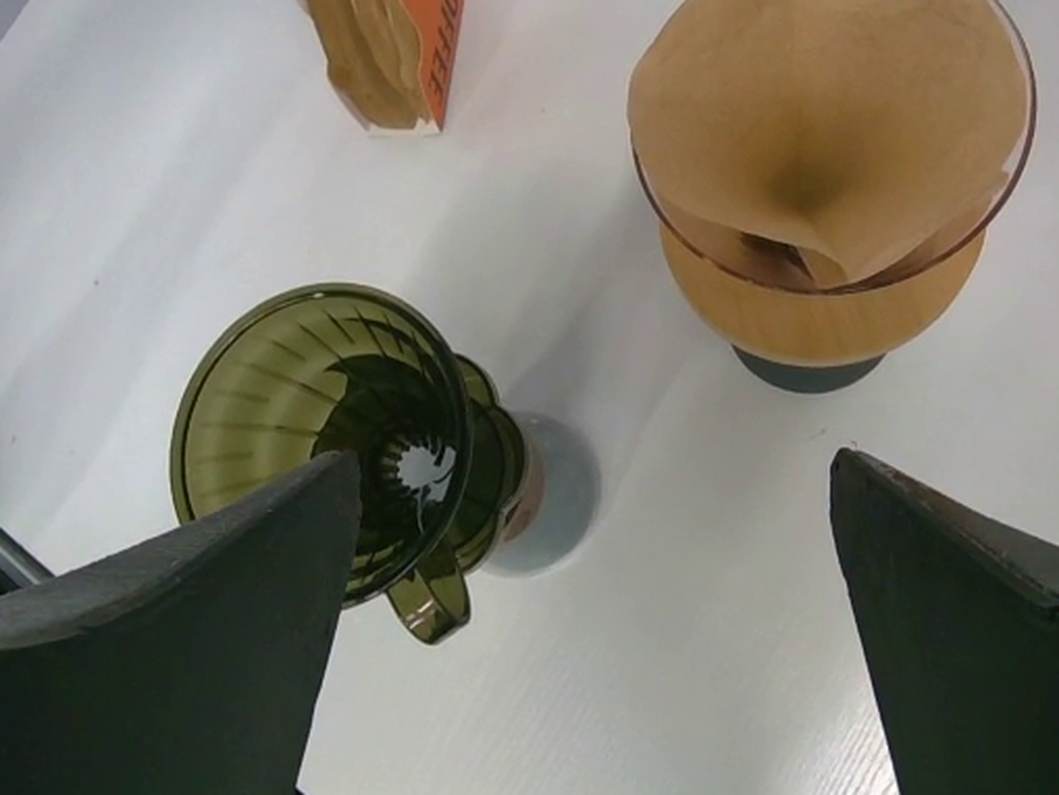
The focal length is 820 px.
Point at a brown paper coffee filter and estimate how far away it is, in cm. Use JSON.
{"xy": [831, 100], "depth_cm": 27.9}
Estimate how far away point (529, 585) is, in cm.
44.0
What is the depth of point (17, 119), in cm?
61.4
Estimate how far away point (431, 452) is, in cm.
33.2
